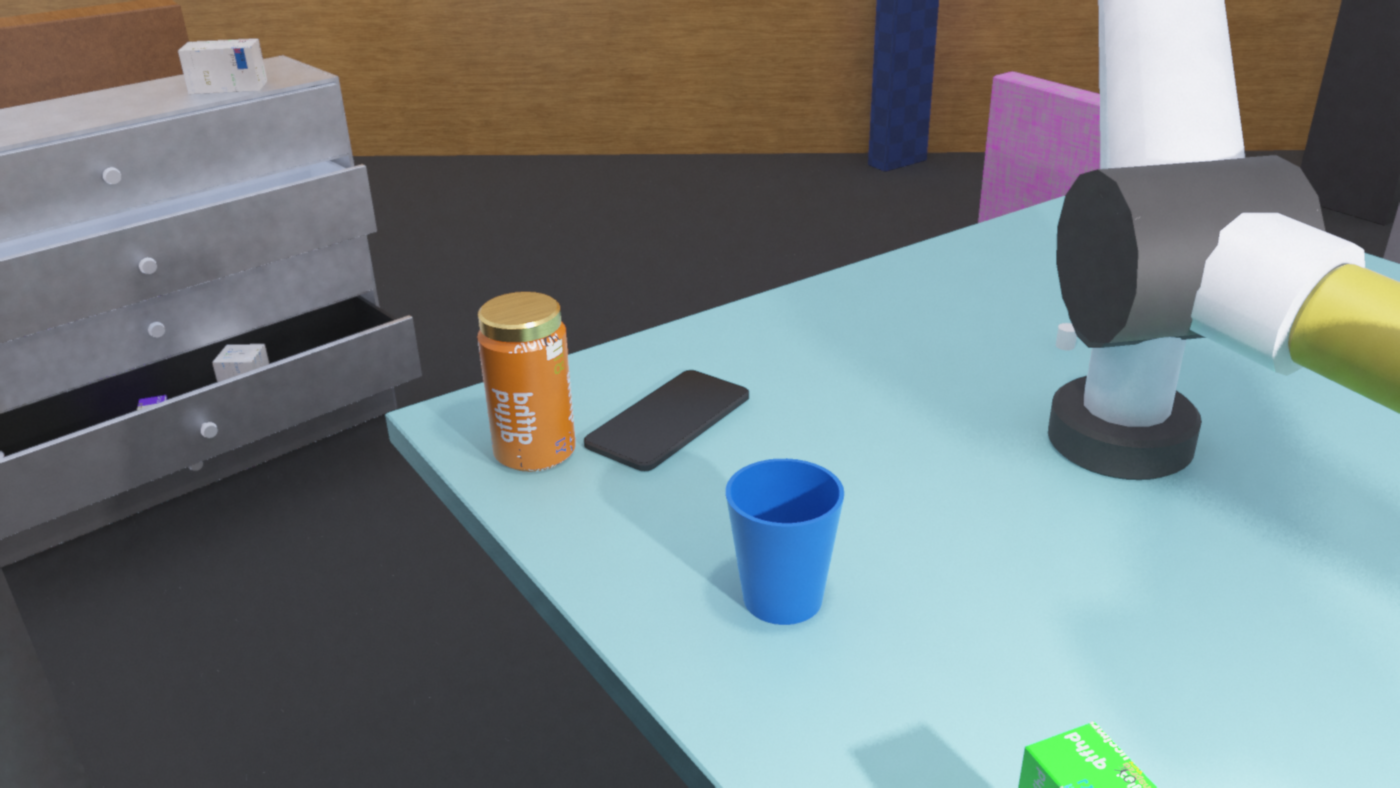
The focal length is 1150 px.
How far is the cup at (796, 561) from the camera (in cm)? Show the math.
Physical size ≈ 10.3 cm
Edge pixels: (779, 458), (806, 620)
Apparent size = √((806 − 779)² + (620 − 458)²) = 164 px
Distance = focal length × physical size ÷ apparent size = 1150 × 10.3 ÷ 164 = 72.2 cm
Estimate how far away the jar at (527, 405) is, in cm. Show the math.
Physical size ≈ 13.6 cm
Edge pixels: (517, 292), (534, 471)
Apparent size = √((534 − 517)² + (471 − 292)²) = 180 px
Distance = focal length × physical size ÷ apparent size = 1150 × 13.6 ÷ 180 = 86.9 cm
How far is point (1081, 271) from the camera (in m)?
0.56
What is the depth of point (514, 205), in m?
3.61
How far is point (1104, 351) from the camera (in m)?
0.84
